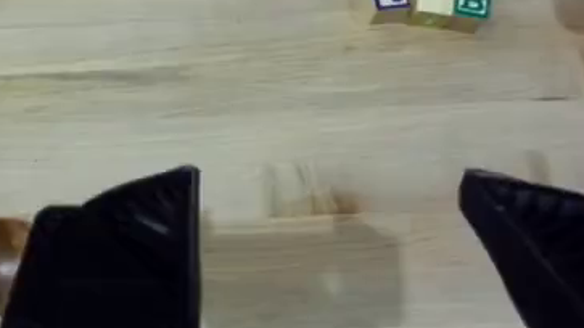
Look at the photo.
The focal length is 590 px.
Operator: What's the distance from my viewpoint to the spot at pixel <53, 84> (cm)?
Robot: 49.7
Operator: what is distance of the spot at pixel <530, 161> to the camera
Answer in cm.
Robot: 53.1
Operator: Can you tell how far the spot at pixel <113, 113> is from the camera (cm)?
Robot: 49.7
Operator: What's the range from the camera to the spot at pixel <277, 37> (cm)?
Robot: 52.9
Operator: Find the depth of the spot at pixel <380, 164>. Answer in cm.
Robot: 51.5
